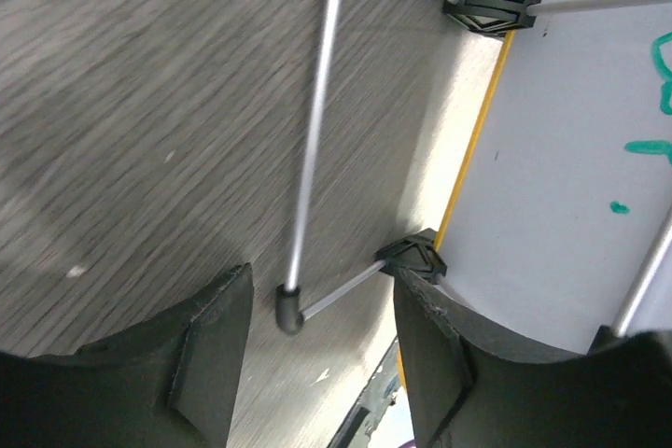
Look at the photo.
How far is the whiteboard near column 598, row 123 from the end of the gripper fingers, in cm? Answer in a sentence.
Right now, the whiteboard is 13 cm from the gripper tips.
